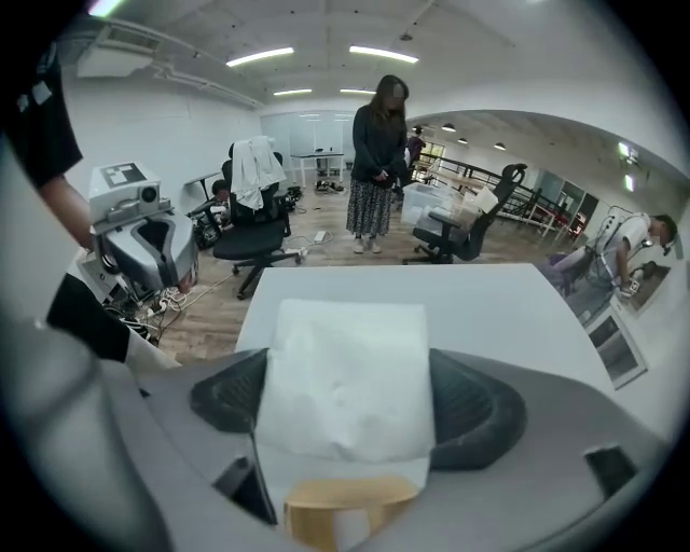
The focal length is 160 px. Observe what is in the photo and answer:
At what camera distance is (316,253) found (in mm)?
1696

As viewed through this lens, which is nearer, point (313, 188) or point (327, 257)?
point (327, 257)

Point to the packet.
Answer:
[346, 377]

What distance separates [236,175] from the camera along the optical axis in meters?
1.07

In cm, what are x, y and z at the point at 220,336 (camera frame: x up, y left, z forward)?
(-47.5, 89.1, 93.9)

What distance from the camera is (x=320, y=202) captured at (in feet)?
9.47

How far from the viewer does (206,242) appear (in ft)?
5.64

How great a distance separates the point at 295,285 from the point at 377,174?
119.7cm

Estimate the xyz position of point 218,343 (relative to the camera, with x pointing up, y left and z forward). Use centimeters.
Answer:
(-50.9, 88.5, 90.1)

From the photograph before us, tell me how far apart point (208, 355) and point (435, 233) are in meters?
1.89

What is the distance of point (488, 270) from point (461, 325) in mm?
288

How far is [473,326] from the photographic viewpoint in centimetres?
28.7

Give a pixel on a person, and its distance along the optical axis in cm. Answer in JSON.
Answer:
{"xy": [377, 162], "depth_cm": 113.3}

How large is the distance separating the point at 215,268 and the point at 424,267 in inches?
74.65

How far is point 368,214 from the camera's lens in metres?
1.49

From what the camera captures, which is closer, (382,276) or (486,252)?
(382,276)

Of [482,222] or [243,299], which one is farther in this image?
[243,299]

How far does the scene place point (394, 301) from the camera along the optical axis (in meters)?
0.34

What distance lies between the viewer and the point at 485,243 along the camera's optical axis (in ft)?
6.94
